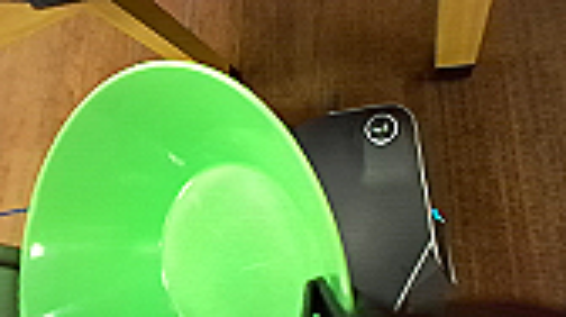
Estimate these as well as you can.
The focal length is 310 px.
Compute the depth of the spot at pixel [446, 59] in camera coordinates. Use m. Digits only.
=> 0.670
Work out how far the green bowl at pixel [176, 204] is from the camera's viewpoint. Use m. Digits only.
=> 0.197
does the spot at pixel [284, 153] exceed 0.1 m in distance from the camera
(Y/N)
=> Y.
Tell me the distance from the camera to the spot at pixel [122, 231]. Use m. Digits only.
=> 0.198
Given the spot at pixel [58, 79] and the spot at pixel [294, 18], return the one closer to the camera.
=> spot at pixel [294, 18]
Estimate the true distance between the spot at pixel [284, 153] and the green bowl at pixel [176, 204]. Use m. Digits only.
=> 0.094
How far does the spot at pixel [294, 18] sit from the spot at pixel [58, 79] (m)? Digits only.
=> 1.530
